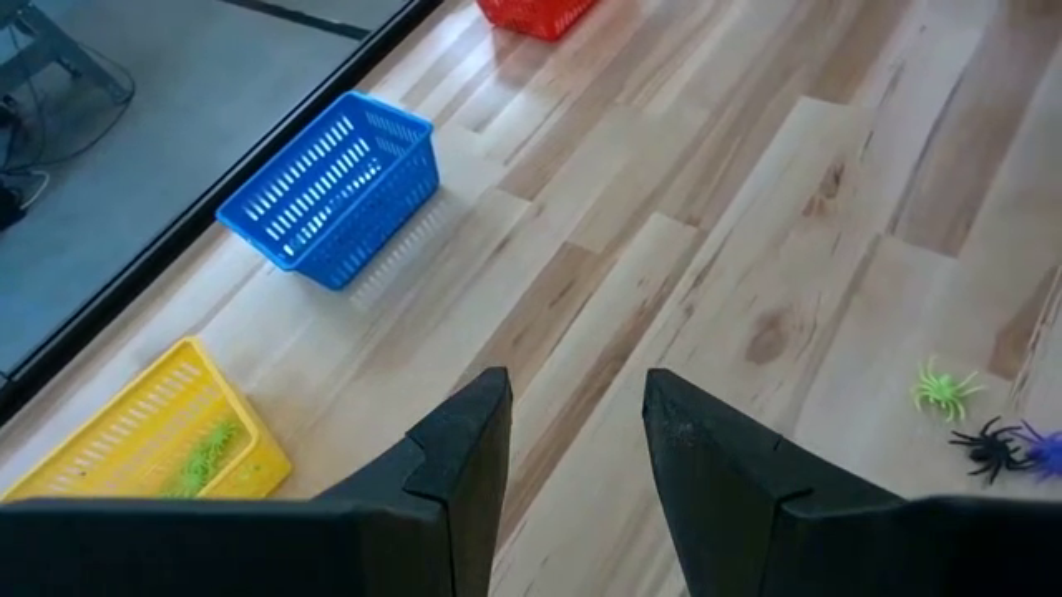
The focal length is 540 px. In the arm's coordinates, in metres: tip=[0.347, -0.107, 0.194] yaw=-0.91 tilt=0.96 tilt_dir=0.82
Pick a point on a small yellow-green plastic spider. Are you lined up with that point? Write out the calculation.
Small yellow-green plastic spider: pixel (938, 390)
Going straight down, the gripper lands at: (644, 555)
Offset right in the image ≈ 0.161 m
Offset up in the image ≈ 0.071 m
Image right, in the arm's axes = (cos(yaw), sin(yaw)) = (cos(-0.91), sin(-0.91)) = (0.614, -0.790)
Image up, in the arm's axes = (-sin(yaw), cos(yaw)) = (0.790, 0.614)
Move = offset right × image right + offset up × image up = 0.161 × (0.614, -0.790) + 0.071 × (0.790, 0.614) = (0.155, -0.084) m
Goal = tip + move = (0.347, -0.107) + (0.155, -0.084) = (0.502, -0.191) m
Distance to move = √(0.155² + (-0.084)²) = 0.176 m
Lined up (within 0.02 m)? 0.176 ≥ 0.02, so no
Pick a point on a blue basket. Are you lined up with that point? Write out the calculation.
Blue basket: pixel (337, 191)
Going straight down, the gripper lands at: (644, 555)
Offset right in the image ≈ -0.234 m
Offset up in the image ≈ 0.303 m
Image right, in the arm's axes = (cos(yaw), sin(yaw)) = (cos(-0.91), sin(-0.91)) = (0.614, -0.790)
Image up, in the arm's axes = (-sin(yaw), cos(yaw)) = (0.790, 0.614)
Move = offset right × image right + offset up × image up = -0.234 × (0.614, -0.790) + 0.303 × (0.790, 0.614) = (0.096, 0.371) m
Goal = tip + move = (0.347, -0.107) + (0.096, 0.371) = (0.443, 0.264) m
Distance to move = √(0.096² + 0.371²) = 0.383 m
Lined up (within 0.02 m)? 0.383 ≥ 0.02, so no
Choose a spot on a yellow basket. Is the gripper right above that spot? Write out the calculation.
Yellow basket: pixel (123, 456)
Going straight down, the gripper lands at: (644, 555)
Offset right in the image ≈ -0.335 m
Offset up in the image ≈ 0.068 m
Image right, in the arm's axes = (cos(yaw), sin(yaw)) = (cos(-0.91), sin(-0.91)) = (0.614, -0.790)
Image up, in the arm's axes = (-sin(yaw), cos(yaw)) = (0.790, 0.614)
Move = offset right × image right + offset up × image up = -0.335 × (0.614, -0.790) + 0.068 × (0.790, 0.614) = (-0.152, 0.306) m
Goal = tip + move = (0.347, -0.107) + (-0.152, 0.306) = (0.195, 0.199) m
Distance to move = √((-0.152)² + 0.306²) = 0.342 m
Lined up (within 0.02 m)? 0.342 ≥ 0.02, so no
